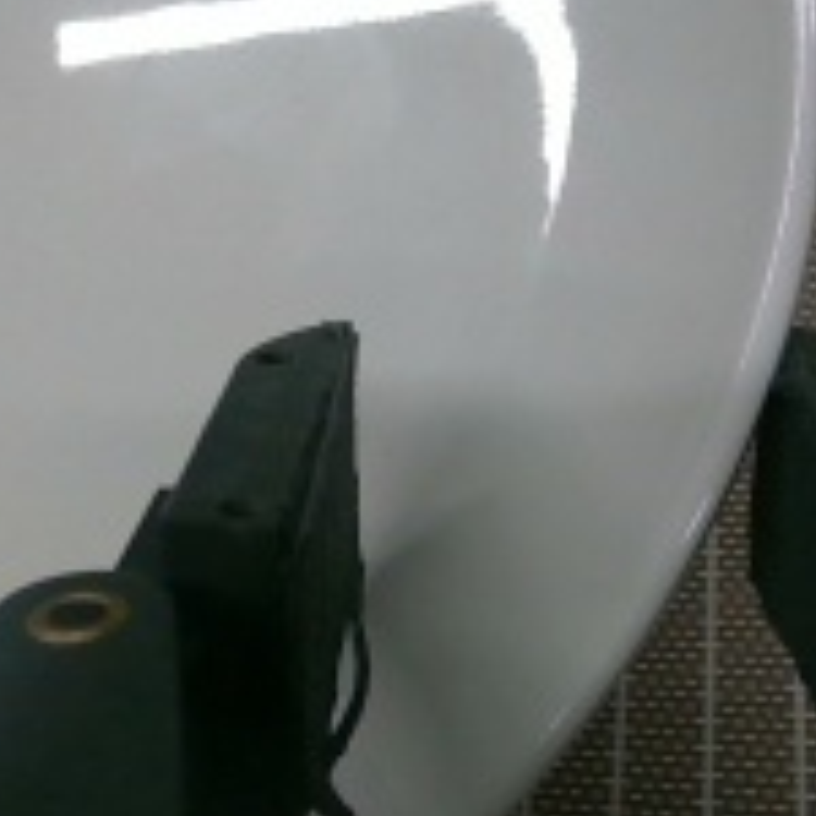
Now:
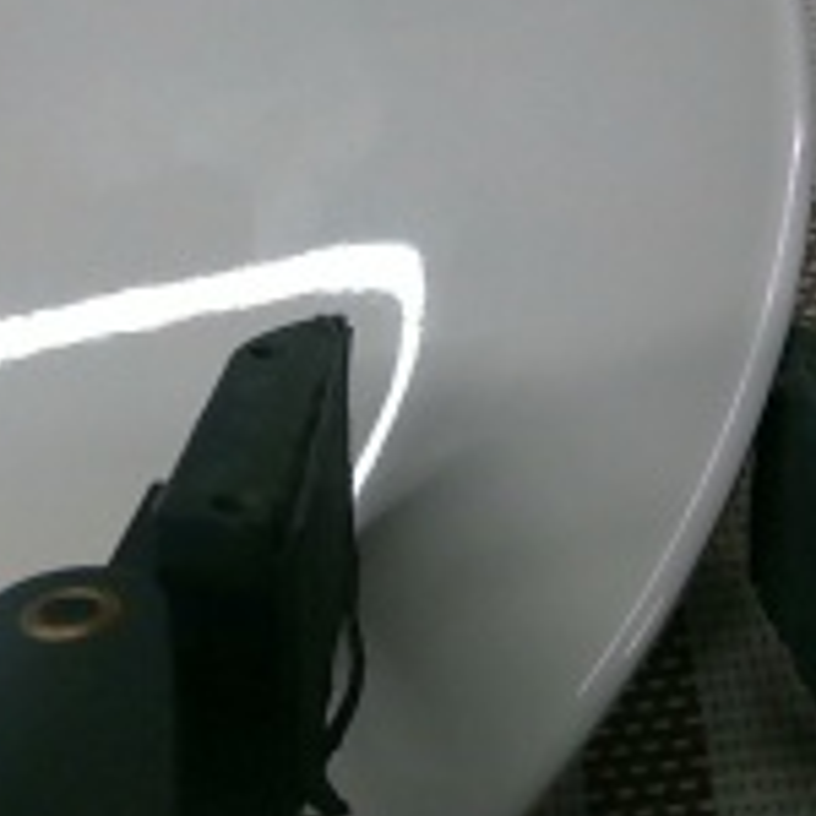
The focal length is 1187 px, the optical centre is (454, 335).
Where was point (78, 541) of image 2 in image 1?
out of view
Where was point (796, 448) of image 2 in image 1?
on the gripper
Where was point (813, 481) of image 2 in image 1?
on the gripper
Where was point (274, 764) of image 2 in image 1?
on the gripper
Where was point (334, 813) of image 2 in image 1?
on the gripper
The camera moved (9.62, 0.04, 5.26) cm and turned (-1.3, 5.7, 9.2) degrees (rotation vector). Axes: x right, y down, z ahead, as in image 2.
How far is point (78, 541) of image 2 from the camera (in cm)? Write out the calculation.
In image 1: out of view, so can't triangulate
Estimated depth ~ 10.3 cm
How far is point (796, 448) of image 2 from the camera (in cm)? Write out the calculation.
In image 1: it moves with the camera, so can't triangulate
Estimated depth ~ 8.2 cm
